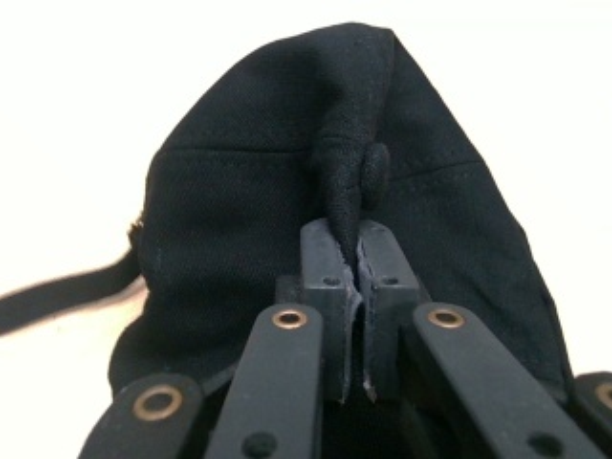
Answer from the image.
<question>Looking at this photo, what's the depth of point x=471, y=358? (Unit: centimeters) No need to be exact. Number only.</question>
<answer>6</answer>
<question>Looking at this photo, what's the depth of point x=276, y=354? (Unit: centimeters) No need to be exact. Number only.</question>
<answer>6</answer>
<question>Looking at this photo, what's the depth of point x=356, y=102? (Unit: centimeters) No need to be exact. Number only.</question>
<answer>12</answer>
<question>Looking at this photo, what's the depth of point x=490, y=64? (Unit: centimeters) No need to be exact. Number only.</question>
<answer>32</answer>
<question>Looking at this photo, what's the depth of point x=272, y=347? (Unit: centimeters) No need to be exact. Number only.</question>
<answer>7</answer>
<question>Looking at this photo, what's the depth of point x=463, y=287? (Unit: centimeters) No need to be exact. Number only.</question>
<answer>14</answer>
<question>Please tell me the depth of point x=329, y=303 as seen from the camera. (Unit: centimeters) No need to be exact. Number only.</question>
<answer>8</answer>
